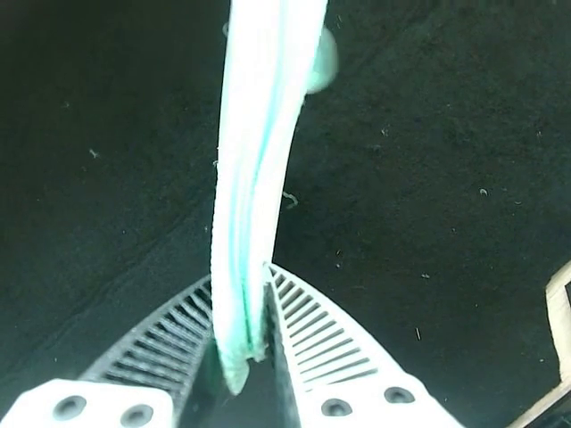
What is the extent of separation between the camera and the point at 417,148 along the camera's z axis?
29.4 centimetres

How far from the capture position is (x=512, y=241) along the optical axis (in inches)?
10.73

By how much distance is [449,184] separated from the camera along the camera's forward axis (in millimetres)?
286

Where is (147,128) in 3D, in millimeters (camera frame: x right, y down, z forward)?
(-116, -69, 343)

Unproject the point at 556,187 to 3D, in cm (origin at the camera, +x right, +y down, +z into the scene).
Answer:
(18.3, -1.5, 27.2)

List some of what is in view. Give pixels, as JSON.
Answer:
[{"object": "pale teal pouch", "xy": [260, 160]}]

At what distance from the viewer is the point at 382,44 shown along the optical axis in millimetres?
310

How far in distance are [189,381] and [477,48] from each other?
12.07 inches

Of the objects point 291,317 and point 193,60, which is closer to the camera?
point 291,317

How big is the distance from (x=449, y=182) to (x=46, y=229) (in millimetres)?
330

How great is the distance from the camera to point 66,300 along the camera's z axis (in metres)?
0.335

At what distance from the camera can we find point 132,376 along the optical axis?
8.4 cm

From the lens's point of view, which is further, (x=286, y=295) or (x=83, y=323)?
(x=83, y=323)

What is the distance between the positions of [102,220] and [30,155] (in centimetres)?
9.8

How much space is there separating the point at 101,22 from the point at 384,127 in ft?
0.898

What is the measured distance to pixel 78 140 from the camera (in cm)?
35.5

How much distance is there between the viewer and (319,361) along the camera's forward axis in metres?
0.087

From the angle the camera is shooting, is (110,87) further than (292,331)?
Yes
